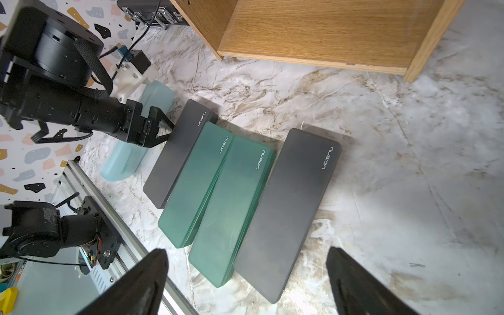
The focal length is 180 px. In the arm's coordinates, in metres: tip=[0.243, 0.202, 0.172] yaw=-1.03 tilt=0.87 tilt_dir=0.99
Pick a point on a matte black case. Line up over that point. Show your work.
Matte black case: pixel (303, 167)
Spot straight below the gripper: (300, 233)
Gap right in the image ≈ 0.009 m
Gap up in the image ≈ 0.074 m
Image right, in the arm's axes = (cos(yaw), sin(yaw)) = (cos(-1.03), sin(-1.03)) = (0.515, -0.857)
Image up, in the arm's axes = (-sin(yaw), cos(yaw)) = (0.857, 0.515)
Move = gap right × image right + gap up × image up = 0.009 × (0.515, -0.857) + 0.074 × (0.857, 0.515) = (0.068, 0.030) m
Goal = tip + move = (0.243, 0.202) + (0.068, 0.030) = (0.311, 0.232) m
Distance to move = √(0.068² + 0.030²) = 0.074 m
Lined up to begin with (within 0.02 m)? 0.074 ≥ 0.02, so no
